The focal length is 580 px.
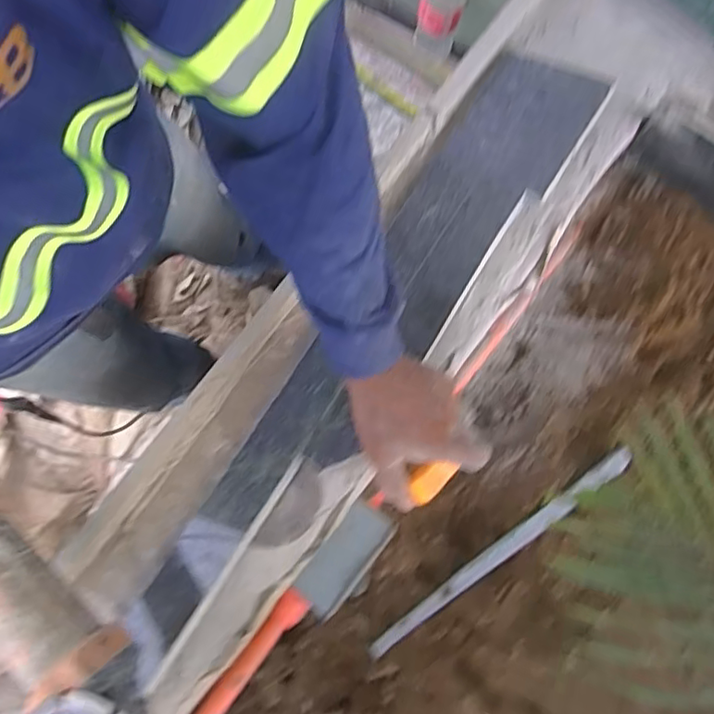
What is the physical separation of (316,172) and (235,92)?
79 mm

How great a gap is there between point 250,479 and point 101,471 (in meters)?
0.86

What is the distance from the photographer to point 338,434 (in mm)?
583

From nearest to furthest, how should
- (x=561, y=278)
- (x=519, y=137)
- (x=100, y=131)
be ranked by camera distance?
(x=100, y=131)
(x=519, y=137)
(x=561, y=278)

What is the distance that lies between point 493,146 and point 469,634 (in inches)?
21.78

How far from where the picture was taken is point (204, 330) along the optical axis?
1400 mm

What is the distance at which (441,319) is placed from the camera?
577mm

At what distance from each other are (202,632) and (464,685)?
0.945ft

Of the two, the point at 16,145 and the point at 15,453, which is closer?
the point at 16,145

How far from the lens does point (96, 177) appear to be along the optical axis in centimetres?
34.2

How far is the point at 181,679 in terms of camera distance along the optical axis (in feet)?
1.91

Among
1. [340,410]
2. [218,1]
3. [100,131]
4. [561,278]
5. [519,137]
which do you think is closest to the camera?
[218,1]

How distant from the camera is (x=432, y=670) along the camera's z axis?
0.66 meters

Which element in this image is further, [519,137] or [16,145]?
[519,137]

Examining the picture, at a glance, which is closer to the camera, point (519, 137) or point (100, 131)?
point (100, 131)

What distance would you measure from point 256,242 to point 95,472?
0.69m

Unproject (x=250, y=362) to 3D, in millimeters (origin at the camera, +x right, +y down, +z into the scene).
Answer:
(-116, 5, 626)

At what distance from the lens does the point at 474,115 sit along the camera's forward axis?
0.67m

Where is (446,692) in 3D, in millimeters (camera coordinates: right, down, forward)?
(97, 362, 653)

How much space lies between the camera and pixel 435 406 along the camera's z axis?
20.38 inches

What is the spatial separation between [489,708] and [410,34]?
1427 mm

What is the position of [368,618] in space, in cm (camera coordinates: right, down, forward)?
(1.2, 29.5, 67.6)

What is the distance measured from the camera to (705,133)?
626mm
